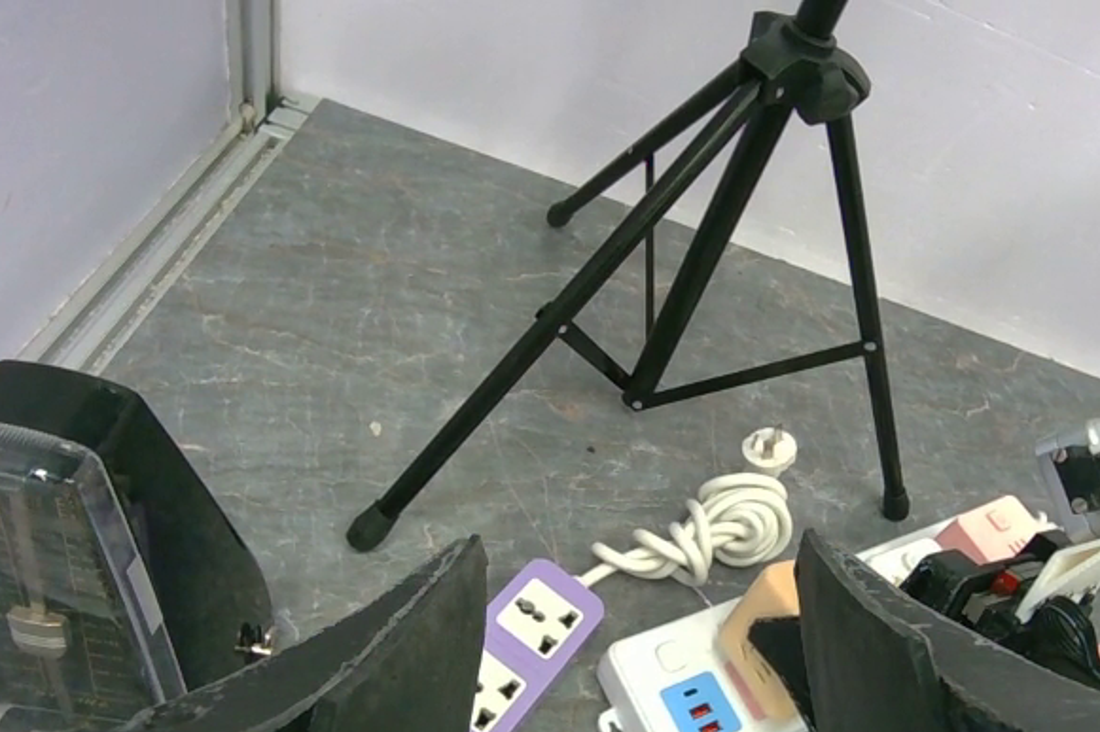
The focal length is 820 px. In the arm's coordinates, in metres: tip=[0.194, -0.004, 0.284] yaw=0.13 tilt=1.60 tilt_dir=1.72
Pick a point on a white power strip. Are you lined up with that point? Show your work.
White power strip: at (671, 691)
Spot straight below the gripper: below the picture
Offset right in the picture ≈ 0.094 m
Offset up in the picture ≈ 0.100 m
Picture right, in the arm's axes = (cos(yaw), sin(yaw)) = (cos(0.13), sin(0.13)) = (0.992, 0.130)
Picture up, in the arm's axes = (-sin(yaw), cos(yaw)) = (-0.130, 0.992)
Move = offset right × picture right + offset up × picture up = 0.094 × (0.992, 0.130) + 0.100 × (-0.130, 0.992) = (0.080, 0.111) m
New position = tip + move = (0.194, -0.004) + (0.080, 0.111) = (0.274, 0.107) m
Distance to move = √(0.080² + 0.111²) = 0.137 m
Lined up (within 0.02 m)? 0.137 ≥ 0.02, so no
